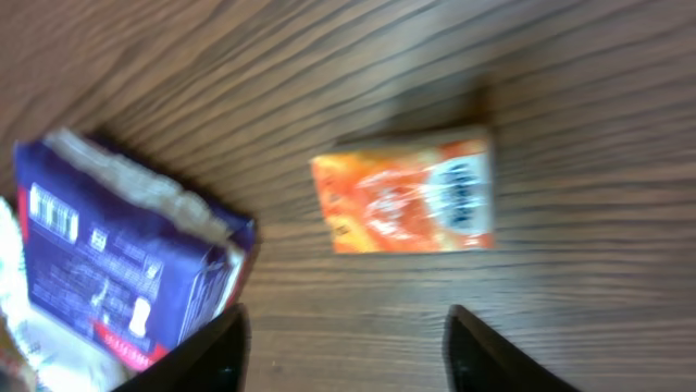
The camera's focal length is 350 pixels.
The orange box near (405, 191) relative to the end effector axis, up/down, as seen from the wrist camera? Jog 0.010 m up.
How far left/right must the TCP travel to sit in line with the packet near (136, 255)? It comes to 0.109 m to the left.
distance left right from fingers to the orange box? Something like 0.025 m to the right.
How far ahead along the tool axis is the packet near (136, 255) from the TCP? 0.080 m along the approach axis.
How far past the fingertips, in the pointing direction, is the orange box? 0.065 m.
